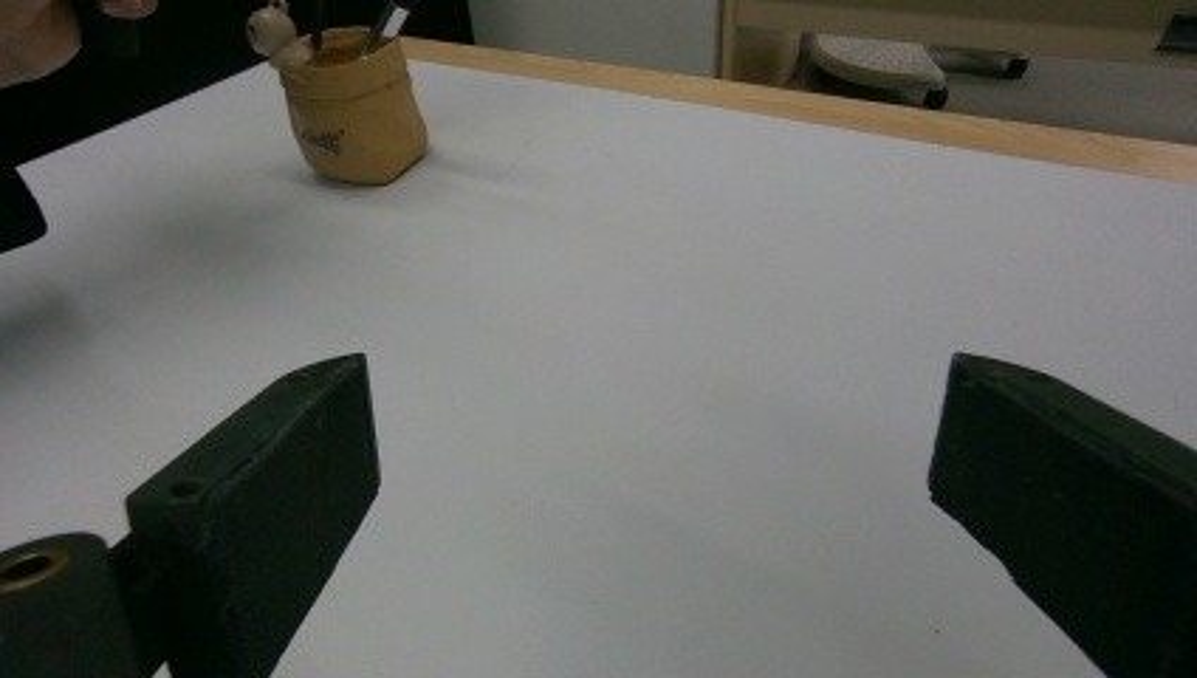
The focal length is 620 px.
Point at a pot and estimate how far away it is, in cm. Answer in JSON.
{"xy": [354, 111], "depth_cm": 36.4}
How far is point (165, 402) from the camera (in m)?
0.27
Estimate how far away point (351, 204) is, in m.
0.38
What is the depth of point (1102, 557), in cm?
6.8
